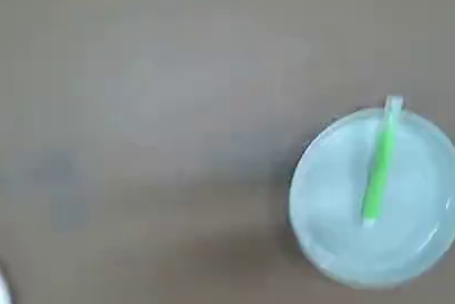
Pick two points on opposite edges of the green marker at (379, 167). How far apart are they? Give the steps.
True size ≈ 13.3 cm
Edges: (367, 223), (396, 95)
Apparent size = √((396 - 367)² + (223 - 95)²) = 131 px
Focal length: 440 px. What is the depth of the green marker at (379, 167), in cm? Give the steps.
Depth = focal length · true size / apparent size = 440 · 13.3 / 131 = 44.7 cm
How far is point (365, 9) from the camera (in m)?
0.444
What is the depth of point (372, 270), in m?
0.467
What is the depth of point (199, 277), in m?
0.476
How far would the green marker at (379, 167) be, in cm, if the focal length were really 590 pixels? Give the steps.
Depth = focal length · true size / apparent size = 590 · 13.3 / 131 = 59.9 cm
